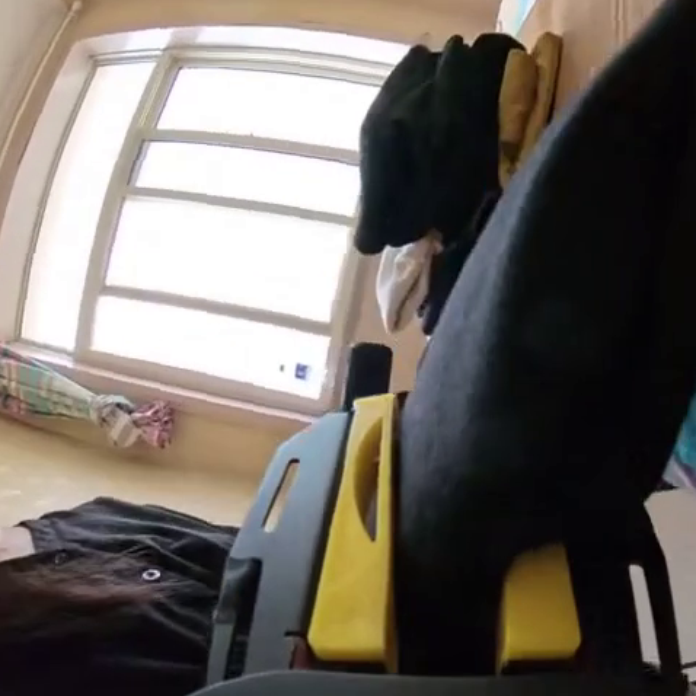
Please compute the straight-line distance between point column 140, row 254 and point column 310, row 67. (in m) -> 1.291 m
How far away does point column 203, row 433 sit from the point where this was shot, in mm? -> 1893 mm
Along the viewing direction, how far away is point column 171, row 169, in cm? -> 205.1 cm
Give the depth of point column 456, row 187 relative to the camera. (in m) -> 0.582 m
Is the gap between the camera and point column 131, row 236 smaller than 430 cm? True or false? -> true
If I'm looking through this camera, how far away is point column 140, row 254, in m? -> 2.082 m
